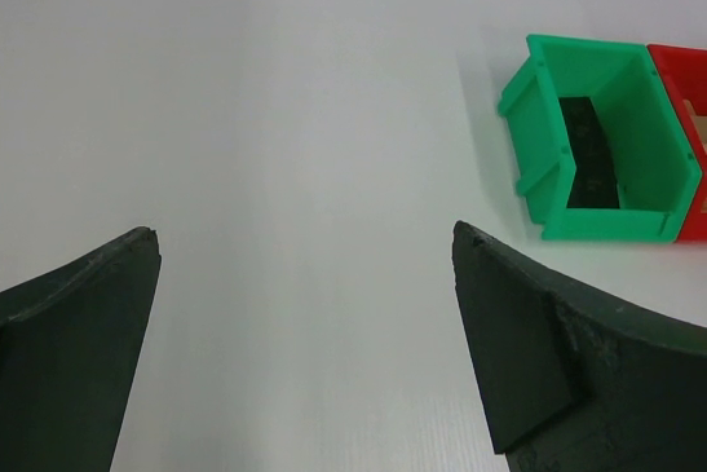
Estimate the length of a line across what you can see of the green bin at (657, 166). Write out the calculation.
Physical size ≈ 18.2 cm
Edges: (596, 240), (602, 42)
Size in pixels = √((602 − 596)² + (240 − 42)²) = 198 px
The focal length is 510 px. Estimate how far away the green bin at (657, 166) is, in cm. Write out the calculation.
Distance = focal length × physical size ÷ size in pixels = 510 × 18.2 ÷ 198 = 46.9 cm
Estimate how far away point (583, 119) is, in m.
0.50
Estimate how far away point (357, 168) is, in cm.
45.9
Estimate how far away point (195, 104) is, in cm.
47.3
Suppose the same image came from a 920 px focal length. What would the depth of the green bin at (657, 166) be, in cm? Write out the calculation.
Distance = focal length × physical size ÷ size in pixels = 920 × 18.2 ÷ 198 = 84.6 cm
